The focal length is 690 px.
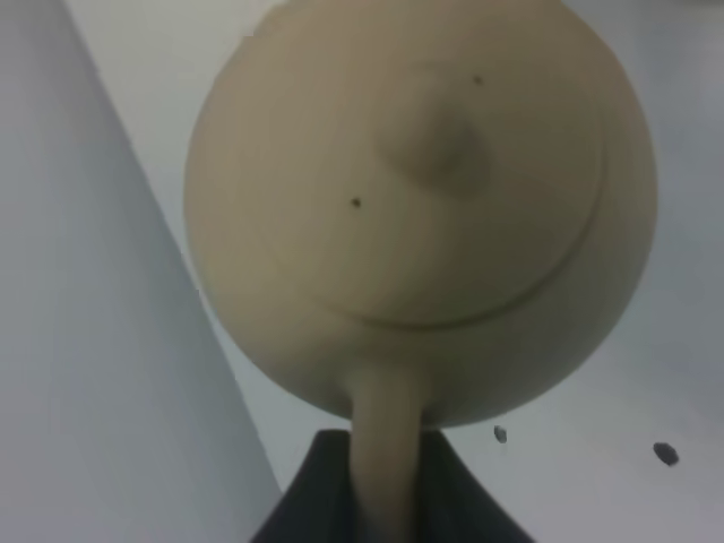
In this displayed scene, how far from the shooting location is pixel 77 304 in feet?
1.357

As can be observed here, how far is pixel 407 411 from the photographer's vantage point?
95 millimetres

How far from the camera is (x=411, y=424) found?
95 mm

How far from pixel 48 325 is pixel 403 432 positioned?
361 mm

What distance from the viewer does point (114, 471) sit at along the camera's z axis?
0.430 metres

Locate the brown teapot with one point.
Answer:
(419, 204)

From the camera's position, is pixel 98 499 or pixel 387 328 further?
pixel 98 499

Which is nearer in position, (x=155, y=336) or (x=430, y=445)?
(x=430, y=445)

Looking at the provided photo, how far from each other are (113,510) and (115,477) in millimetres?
21

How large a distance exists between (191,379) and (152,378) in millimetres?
28

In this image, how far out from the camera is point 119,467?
17.01 inches

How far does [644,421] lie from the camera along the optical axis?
0.254 m

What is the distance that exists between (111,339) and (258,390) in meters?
0.101

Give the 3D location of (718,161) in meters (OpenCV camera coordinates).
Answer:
(0.104, -0.031, 0.201)

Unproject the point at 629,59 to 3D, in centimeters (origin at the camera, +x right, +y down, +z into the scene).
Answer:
(8.1, -6.3, 20.9)

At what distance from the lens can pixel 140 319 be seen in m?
0.439

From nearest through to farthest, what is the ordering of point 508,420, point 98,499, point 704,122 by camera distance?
point 704,122
point 508,420
point 98,499

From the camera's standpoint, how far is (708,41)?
0.191 meters
